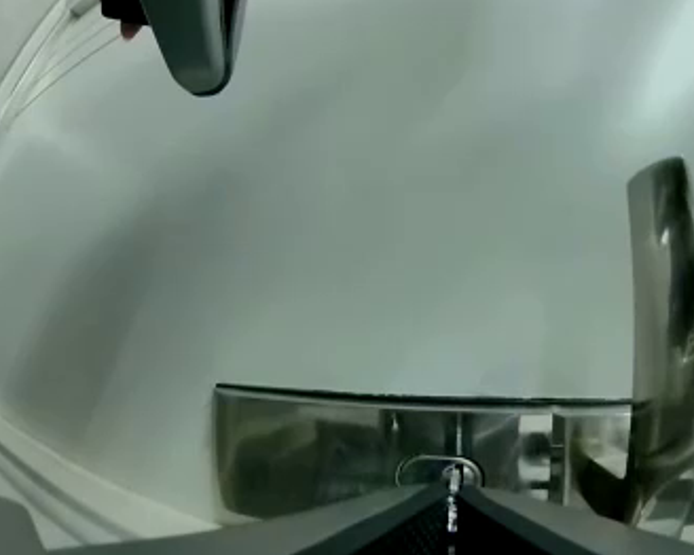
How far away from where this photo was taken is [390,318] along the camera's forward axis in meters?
0.17

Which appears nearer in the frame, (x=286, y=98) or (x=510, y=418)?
(x=510, y=418)

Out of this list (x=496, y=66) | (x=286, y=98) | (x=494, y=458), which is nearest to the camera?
(x=494, y=458)

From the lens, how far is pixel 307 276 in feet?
0.62

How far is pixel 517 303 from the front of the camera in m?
0.14

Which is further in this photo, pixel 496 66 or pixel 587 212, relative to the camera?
pixel 496 66

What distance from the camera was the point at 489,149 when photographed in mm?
169

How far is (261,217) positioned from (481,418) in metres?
0.17

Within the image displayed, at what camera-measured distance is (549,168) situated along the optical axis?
155mm

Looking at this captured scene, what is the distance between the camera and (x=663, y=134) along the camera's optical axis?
13.3 cm

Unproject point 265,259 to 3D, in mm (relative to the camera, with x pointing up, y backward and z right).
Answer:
(11, -201, -48)

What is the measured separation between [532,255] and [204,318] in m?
0.20

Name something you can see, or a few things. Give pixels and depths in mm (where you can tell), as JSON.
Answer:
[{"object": "round lock cylinder", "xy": [424, 473], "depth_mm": 133}, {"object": "plate", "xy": [282, 443], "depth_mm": 165}, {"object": "handle", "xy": [665, 325]}]

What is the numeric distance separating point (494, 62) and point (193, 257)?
233 millimetres

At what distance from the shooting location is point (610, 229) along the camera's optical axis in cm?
13.5

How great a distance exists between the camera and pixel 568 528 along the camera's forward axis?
54 mm

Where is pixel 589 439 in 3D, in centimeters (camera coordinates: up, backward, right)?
(-7.6, -10.7, 10.9)

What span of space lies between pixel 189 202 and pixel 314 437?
180 mm
